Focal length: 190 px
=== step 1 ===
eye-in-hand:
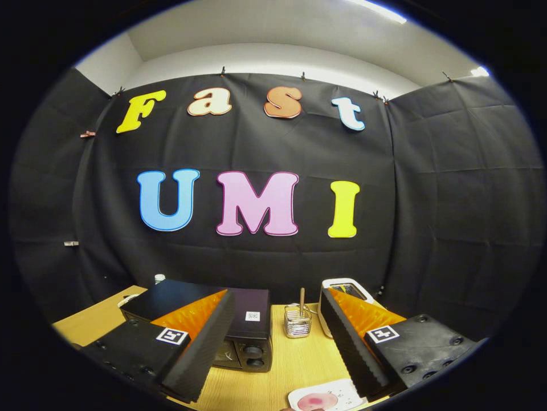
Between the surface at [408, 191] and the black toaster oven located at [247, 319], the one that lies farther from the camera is the surface at [408, 191].
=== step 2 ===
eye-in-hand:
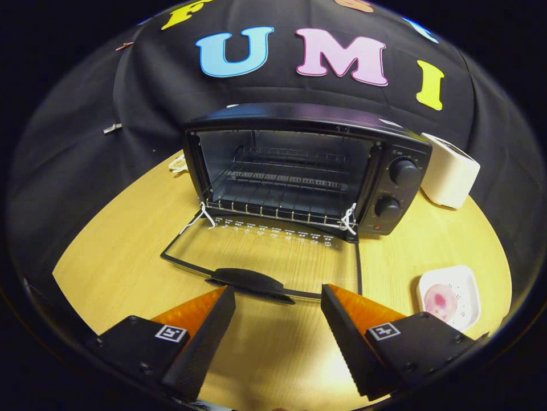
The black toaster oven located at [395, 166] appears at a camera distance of 0.184 m.
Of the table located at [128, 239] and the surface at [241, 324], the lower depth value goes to the surface at [241, 324].
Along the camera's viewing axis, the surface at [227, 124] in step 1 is 0.822 m out.
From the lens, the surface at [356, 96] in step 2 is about 0.551 m away.
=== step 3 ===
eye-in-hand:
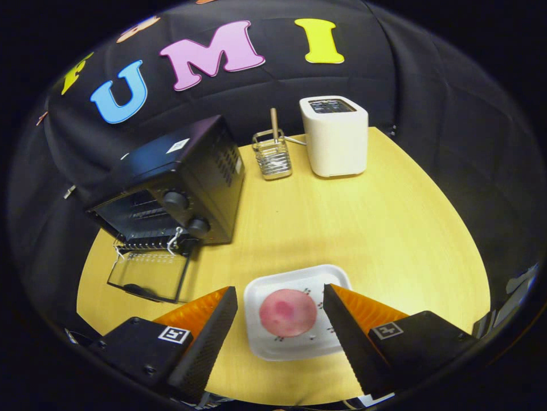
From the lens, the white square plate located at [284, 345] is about 0.183 m away.
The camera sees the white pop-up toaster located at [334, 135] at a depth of 0.312 m.
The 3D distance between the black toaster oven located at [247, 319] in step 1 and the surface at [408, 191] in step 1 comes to 1.044 m.
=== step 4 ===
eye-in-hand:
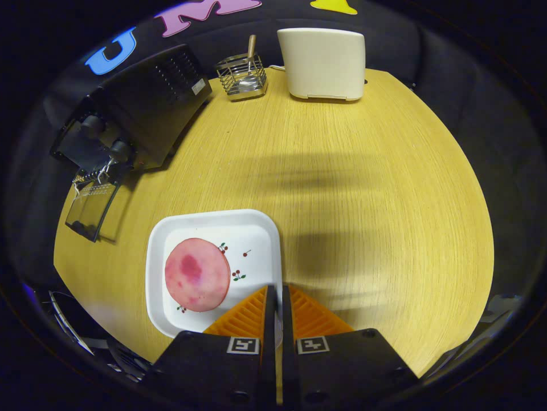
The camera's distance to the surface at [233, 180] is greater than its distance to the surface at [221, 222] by 0.029 m.
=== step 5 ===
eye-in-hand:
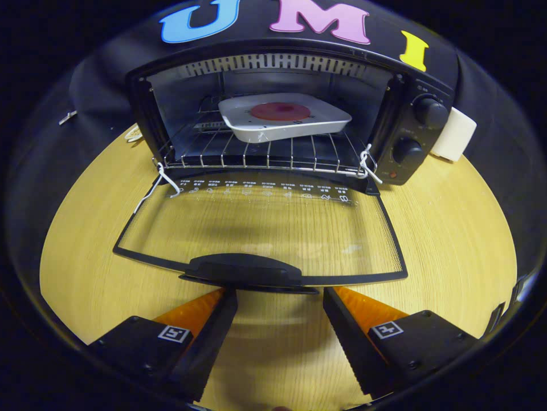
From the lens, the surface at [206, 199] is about 0.213 m away.
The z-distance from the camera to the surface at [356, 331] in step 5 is 0.068 m.
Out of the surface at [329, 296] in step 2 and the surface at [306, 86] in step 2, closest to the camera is the surface at [329, 296] in step 2.
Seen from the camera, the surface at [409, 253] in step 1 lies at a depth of 0.786 m.
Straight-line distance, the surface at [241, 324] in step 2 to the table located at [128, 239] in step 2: 0.294 m.
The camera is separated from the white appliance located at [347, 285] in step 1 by 0.522 m.
